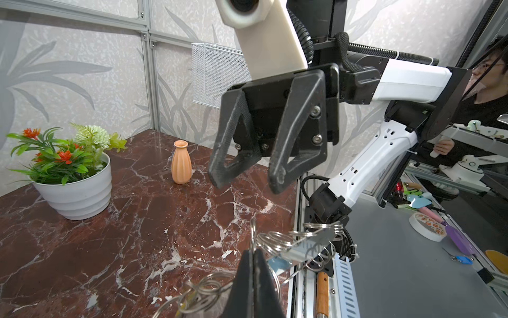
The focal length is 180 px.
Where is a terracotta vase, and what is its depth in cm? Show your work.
Location: (180, 163)
Endpoints: (181, 140), (181, 184)
Span in pixels = 184 - 140 = 44 px
Physical span: about 13.0 cm
Distance = focal length * physical span / span in pixels = 180 * 13.0 / 44 = 53.2 cm
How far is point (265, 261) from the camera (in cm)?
8.3
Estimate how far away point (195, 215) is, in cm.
48.8
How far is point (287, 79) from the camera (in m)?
0.136
